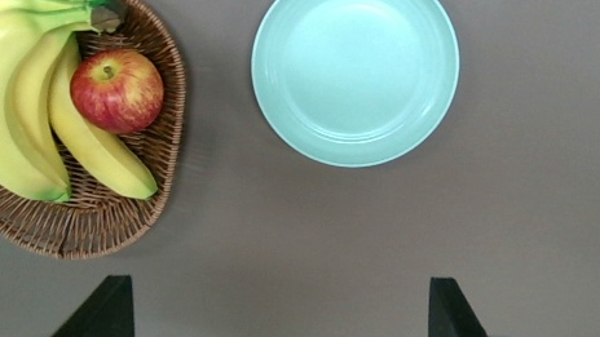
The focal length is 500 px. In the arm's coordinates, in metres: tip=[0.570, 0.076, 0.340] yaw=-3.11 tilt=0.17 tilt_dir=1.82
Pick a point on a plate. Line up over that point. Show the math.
Plate: at (354, 67)
Spot straight below the gripper: (290, 75)
Error right in the image ≈ 0.063 m
Error up in the image ≈ 0.005 m
Image right, in the arm's axes = (cos(yaw), sin(yaw)) = (cos(-3.11), sin(-3.11)) = (-1.000, -0.032)
Image up, in the arm's axes = (-sin(yaw), cos(yaw)) = (0.032, -1.000)
Move = error right · image right + error up · image up = 0.063 · (-1.000, -0.032) + 0.005 · (0.032, -1.000) = (-0.063, -0.007) m
Target = tip + move = (0.570, 0.076) + (-0.063, -0.007) = (0.507, 0.069) m
Distance to move = √((-0.063)² + (-0.007)²) = 0.063 m
Lined up to begin with (within 0.02 m)? 0.063 ≥ 0.02, so no
